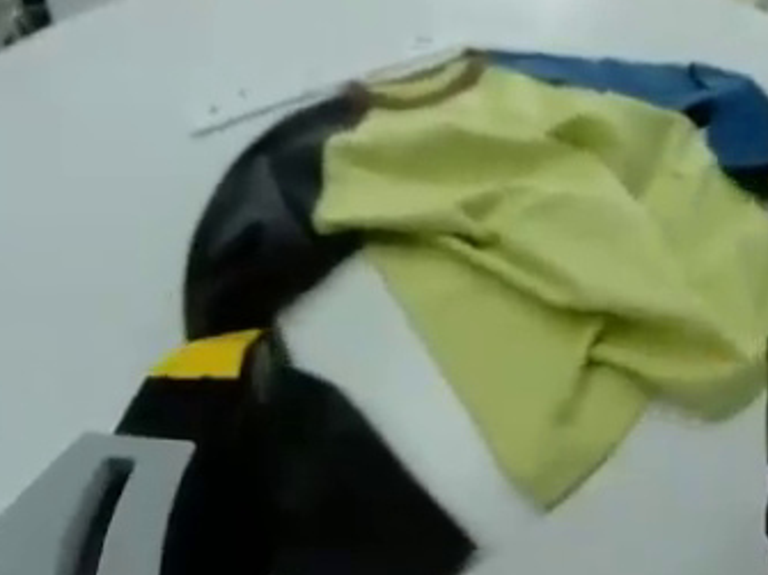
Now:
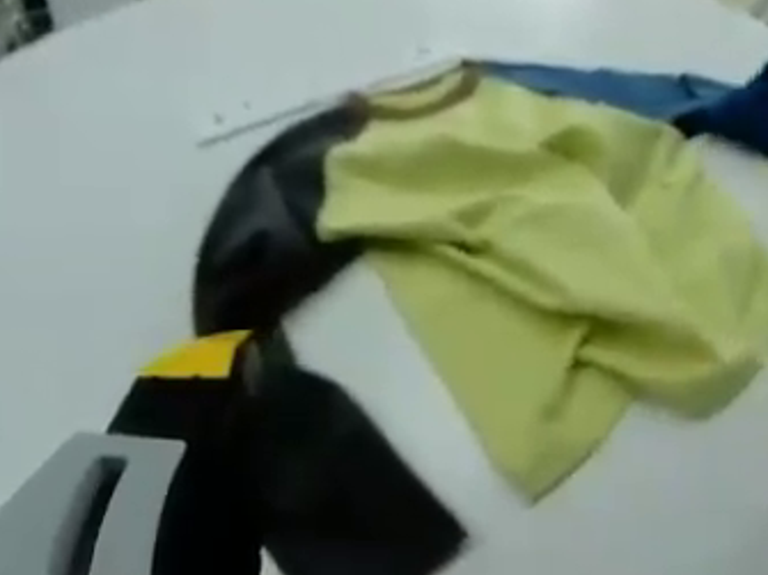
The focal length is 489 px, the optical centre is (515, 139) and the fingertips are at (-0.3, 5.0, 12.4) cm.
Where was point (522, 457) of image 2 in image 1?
[533, 463]
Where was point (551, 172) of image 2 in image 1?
[559, 161]
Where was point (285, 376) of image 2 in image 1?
[283, 377]
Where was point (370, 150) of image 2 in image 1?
[368, 139]
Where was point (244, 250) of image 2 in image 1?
[237, 244]
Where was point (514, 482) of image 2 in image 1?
[526, 489]
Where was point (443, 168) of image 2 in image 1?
[446, 157]
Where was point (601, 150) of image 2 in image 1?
[611, 138]
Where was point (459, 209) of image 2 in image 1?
[464, 200]
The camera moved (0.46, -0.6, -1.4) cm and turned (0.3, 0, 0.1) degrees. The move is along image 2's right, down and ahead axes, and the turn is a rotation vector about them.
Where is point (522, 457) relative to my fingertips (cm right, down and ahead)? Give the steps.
Same point in image 1: (533, 463)
Lens distortion: too large to triangulate
Depth ≈ 19.5 cm
Right of the camera ≈ 0.3 cm
Down from the camera ≈ 15.0 cm
From the fingertips = (right, down, depth) - fingertips = (0.3, 15.0, 19.5) - (-0.3, 5.0, 12.4) = (0.6, 10.0, 7.1) cm
Between the fingers? no
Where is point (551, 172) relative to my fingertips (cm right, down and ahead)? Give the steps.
Same point in image 1: (559, 161)
Lens distortion: small
Corrected for the turn = (559, 161) rotated by (-0.3, 0, -0.1) degrees = (559, 163)
Parallax in y = 163 - 172 = -9 px, too small to triangulate
Depth ≈ 34.9 cm
Right of the camera = (x - centre x) * depth / focal length = (551 - 515) * 34.9 / 489 = 2.6 cm
Down from the camera = (y - centre y) * depth / focal length = (172 - 139) * 34.9 / 489 = 2.4 cm
From the fingertips = (right, down, depth) - fingertips = (2.6, 2.4, 34.9) - (-0.3, 5.0, 12.4) = (2.9, -2.6, 22.5) cm
Between the fingers? no
